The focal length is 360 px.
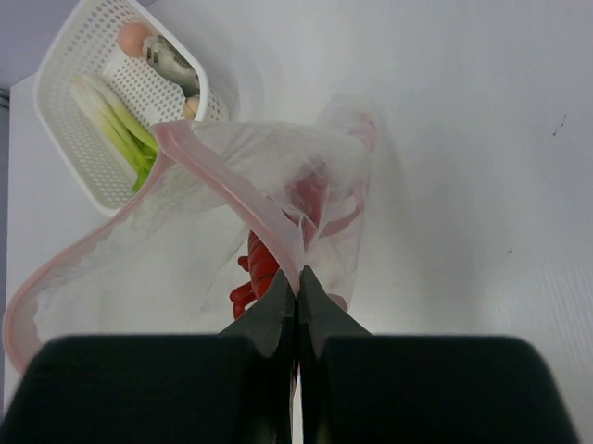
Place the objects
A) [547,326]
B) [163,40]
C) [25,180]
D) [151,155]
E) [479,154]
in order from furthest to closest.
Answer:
[25,180] → [151,155] → [163,40] → [479,154] → [547,326]

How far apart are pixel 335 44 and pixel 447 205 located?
24.9cm

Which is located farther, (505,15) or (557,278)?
(505,15)

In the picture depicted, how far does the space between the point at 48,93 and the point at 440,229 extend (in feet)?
2.099

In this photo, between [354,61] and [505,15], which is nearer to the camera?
[505,15]

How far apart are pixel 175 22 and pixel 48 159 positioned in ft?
1.192

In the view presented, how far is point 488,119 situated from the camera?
0.374 metres

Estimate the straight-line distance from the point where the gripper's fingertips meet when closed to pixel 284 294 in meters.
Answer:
0.042

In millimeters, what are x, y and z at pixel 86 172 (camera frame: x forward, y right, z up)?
(523, -311, 78)

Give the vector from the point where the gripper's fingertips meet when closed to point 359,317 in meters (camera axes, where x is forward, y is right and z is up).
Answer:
(0.257, 0.068, -0.083)

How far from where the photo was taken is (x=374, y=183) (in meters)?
0.417

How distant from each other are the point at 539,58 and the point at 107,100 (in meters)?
0.598

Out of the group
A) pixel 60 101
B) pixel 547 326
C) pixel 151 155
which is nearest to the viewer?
pixel 547 326

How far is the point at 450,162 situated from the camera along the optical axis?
15.16 inches

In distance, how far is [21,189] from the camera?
71.9cm

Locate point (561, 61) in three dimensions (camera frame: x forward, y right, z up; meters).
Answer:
(0.353, 0.257, 0.162)

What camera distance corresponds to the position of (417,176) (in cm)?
39.8

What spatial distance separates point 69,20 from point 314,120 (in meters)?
0.438

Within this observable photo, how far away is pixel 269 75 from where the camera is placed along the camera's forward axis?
496mm

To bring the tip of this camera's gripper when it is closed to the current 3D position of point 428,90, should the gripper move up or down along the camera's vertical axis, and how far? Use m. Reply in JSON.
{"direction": "up", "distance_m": 0.172}

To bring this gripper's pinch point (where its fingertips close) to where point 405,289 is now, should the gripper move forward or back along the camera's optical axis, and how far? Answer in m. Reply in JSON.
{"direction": "forward", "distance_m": 0.239}

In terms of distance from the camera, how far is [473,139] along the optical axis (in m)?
0.378

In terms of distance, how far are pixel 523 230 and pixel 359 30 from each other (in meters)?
0.303

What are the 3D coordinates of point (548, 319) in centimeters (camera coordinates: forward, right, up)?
(33.2, 23.0, -8.7)

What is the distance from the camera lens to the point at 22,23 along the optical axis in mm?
638

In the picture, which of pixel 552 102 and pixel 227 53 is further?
pixel 227 53

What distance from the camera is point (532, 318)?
338mm
